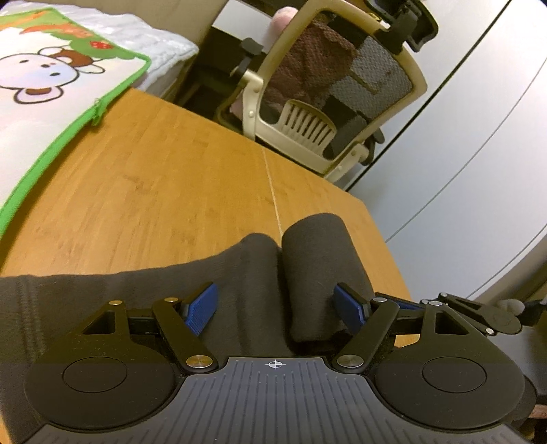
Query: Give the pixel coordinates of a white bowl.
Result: I can't tell, because I don't see any white bowl.
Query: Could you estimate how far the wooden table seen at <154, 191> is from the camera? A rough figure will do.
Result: 22 cm or so.
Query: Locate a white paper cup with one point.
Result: There isn't a white paper cup in this view.
